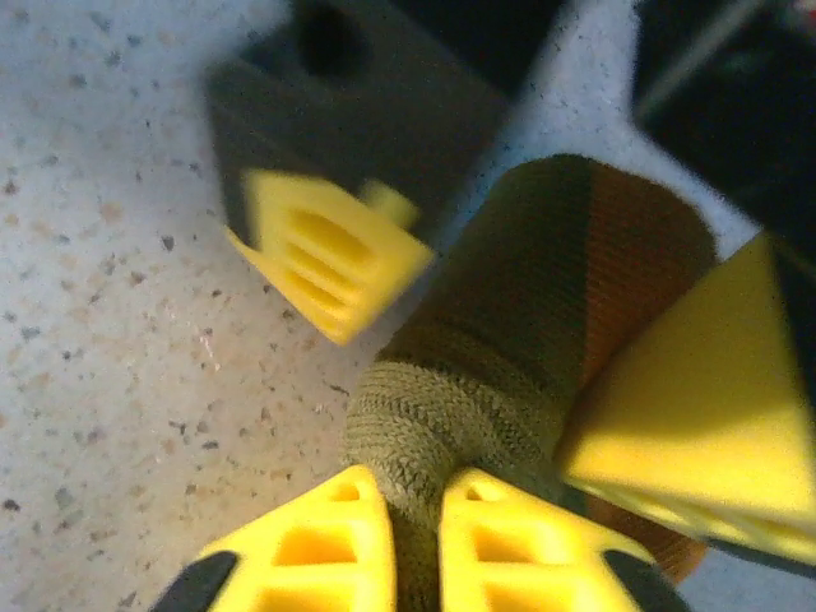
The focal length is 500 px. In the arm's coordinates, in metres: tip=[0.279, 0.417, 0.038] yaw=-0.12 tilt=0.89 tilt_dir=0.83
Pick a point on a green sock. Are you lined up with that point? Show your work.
Green sock: at (510, 332)
Where the gripper would land, going straight down: (348, 483)
Offset right in the picture ≈ 0.014 m
Offset up in the picture ≈ 0.031 m
Picture right, in the arm's axes = (cos(yaw), sin(yaw)) = (cos(-0.12), sin(-0.12)) = (0.993, -0.120)
Picture up, in the arm's axes = (-sin(yaw), cos(yaw)) = (0.120, 0.993)
Move = offset right * picture right + offset up * picture up = 0.014 * (0.993, -0.120) + 0.031 * (0.120, 0.993) = (0.018, 0.029) m
Target = tip + move = (0.279, 0.417) + (0.018, 0.029) = (0.297, 0.446) m
Length of the move = sqrt(0.018^2 + 0.029^2) = 0.034 m
Lined up (within 0.02 m)? 0.034 >= 0.02, so no
